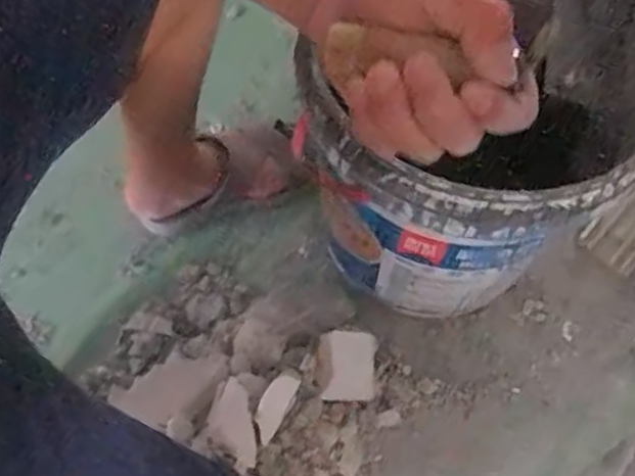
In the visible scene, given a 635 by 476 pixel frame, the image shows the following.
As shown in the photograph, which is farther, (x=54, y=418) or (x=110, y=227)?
(x=110, y=227)

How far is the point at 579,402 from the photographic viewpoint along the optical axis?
77.0 centimetres

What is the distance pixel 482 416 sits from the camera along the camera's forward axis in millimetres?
776

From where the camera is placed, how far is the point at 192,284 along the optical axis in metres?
0.819

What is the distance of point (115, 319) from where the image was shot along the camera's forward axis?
31.42 inches

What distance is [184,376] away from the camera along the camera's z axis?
0.731 m

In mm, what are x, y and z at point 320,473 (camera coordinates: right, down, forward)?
(3, 251, 707)

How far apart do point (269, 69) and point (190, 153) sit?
0.767 feet

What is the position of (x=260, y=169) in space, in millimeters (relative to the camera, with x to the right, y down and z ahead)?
(-74, -89, 854)

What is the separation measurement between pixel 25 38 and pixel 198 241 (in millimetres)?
418

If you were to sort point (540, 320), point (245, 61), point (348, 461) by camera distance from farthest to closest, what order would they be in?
point (245, 61) > point (540, 320) > point (348, 461)

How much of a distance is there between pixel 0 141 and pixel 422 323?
1.736 ft

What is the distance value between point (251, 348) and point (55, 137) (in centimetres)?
34.5

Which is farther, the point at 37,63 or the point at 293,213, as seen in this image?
the point at 293,213

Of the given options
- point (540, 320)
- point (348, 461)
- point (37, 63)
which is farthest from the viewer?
point (540, 320)

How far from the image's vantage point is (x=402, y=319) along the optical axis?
32.11 inches

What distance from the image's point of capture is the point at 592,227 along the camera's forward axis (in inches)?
33.34

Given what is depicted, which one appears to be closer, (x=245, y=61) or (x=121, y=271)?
(x=121, y=271)

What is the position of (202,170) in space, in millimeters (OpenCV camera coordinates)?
(-137, -81, 795)

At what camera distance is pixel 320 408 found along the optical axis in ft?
2.364

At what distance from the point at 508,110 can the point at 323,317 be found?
533 millimetres

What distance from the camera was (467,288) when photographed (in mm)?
691

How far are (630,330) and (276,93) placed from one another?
0.560m
